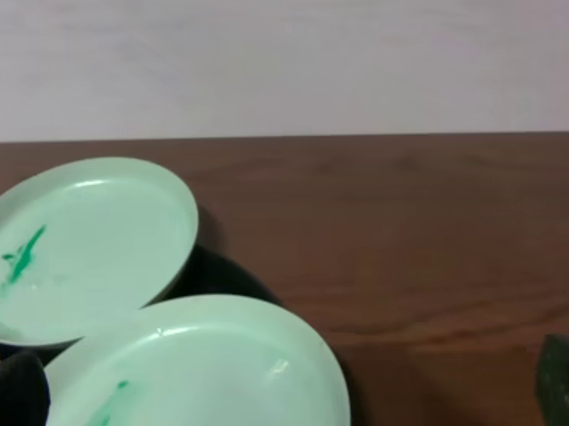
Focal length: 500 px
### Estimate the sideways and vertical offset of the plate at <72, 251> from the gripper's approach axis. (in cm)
In the tool frame, pointing the fingers straight at the plate at <72, 251> calls for a shift of 16.0 cm to the left and 12.1 cm down.

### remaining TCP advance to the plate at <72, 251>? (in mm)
Estimated 261 mm.

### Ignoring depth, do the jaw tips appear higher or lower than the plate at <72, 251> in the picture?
In the picture, the jaw tips appear lower than the plate at <72, 251>.

